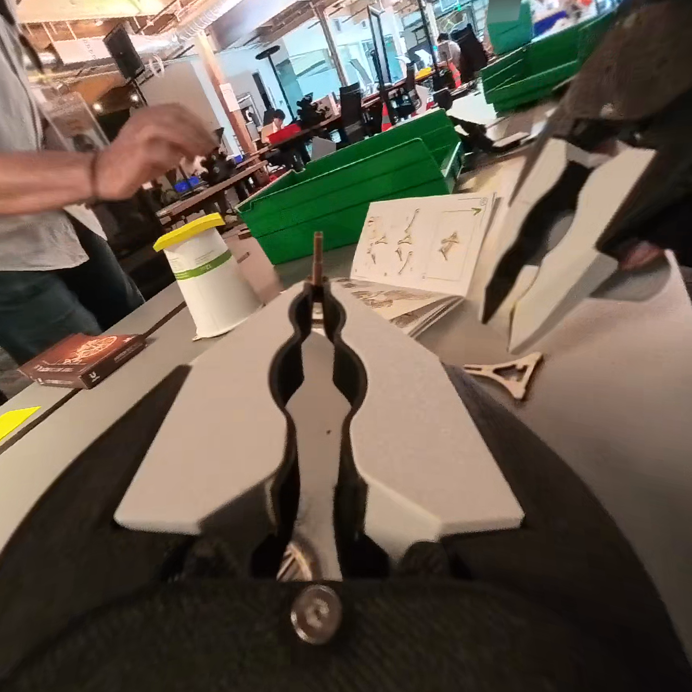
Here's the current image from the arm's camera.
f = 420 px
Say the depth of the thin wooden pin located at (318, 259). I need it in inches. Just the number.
6.1

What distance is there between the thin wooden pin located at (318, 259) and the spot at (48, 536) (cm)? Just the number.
11.8

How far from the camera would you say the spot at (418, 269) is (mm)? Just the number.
388

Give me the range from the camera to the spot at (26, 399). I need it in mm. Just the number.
549

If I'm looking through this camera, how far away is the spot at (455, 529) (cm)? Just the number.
6.6

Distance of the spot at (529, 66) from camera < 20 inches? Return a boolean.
False

